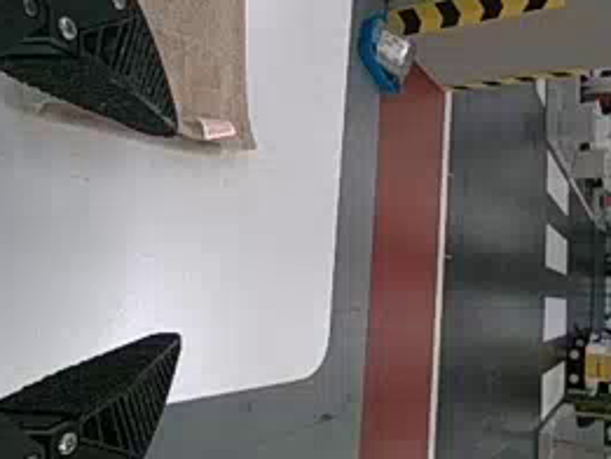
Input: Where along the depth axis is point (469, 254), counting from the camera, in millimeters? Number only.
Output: 3517
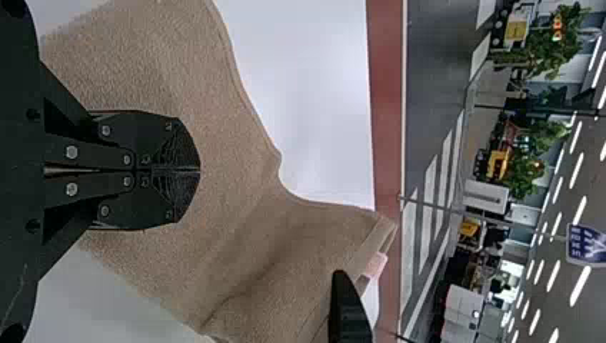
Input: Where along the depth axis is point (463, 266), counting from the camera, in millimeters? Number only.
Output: 8716
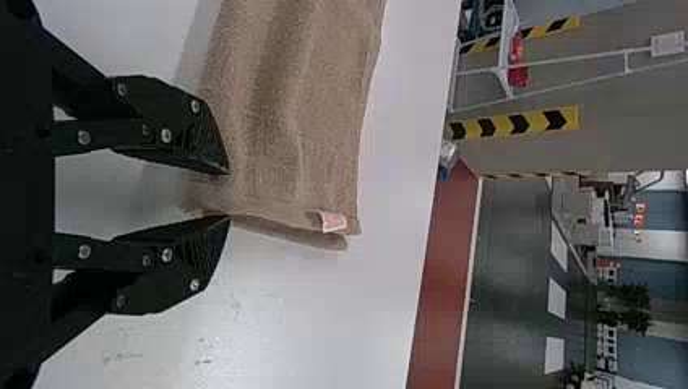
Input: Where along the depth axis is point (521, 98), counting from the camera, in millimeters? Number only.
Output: 2086
